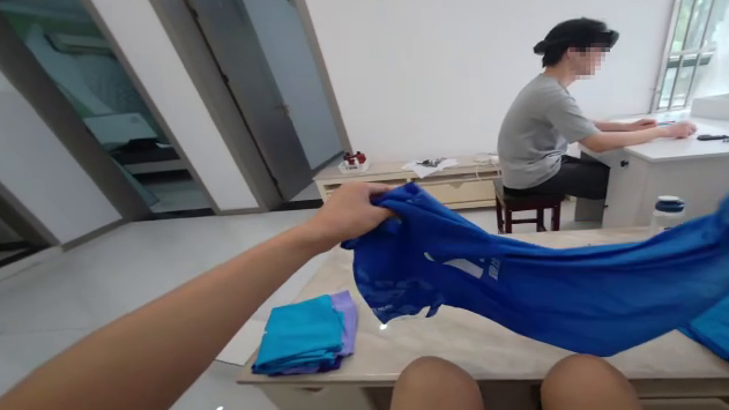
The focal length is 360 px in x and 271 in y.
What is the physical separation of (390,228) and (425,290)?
193 mm

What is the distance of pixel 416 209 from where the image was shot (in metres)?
0.42

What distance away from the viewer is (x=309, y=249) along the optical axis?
0.36 m

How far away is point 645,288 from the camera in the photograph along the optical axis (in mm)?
433

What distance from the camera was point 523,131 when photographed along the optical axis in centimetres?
145.1

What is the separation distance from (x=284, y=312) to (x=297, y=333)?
0.10 m

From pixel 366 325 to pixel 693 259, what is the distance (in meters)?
0.69

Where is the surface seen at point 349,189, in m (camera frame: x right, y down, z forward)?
(-0.015, -0.023, 0.437)

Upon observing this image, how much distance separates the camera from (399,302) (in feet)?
1.97

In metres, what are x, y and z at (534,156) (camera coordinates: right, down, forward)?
(0.725, -0.281, 1.474)

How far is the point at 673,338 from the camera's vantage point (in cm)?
57.5

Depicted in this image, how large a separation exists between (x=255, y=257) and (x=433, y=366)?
1.044 ft

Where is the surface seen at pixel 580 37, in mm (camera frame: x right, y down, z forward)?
(773, -798, 1259)

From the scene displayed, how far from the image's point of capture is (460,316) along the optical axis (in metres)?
0.83

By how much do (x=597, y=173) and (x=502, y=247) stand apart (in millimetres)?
1333

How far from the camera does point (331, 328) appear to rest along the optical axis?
2.609 ft

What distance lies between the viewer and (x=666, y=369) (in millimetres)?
522

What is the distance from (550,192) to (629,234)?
0.40 meters
